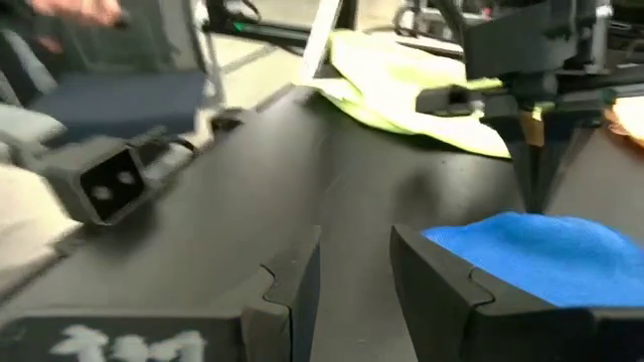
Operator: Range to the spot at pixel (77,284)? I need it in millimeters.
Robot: Approximately 182 mm
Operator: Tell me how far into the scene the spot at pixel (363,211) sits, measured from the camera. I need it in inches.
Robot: Approximately 9.4 in
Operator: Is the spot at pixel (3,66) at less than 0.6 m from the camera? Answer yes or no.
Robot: No
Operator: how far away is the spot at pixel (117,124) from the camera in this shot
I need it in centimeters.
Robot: Approximately 98.0 cm
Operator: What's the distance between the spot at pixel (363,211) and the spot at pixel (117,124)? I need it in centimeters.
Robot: Approximately 100.9 cm
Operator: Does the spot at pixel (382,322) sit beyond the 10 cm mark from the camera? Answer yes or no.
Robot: Yes
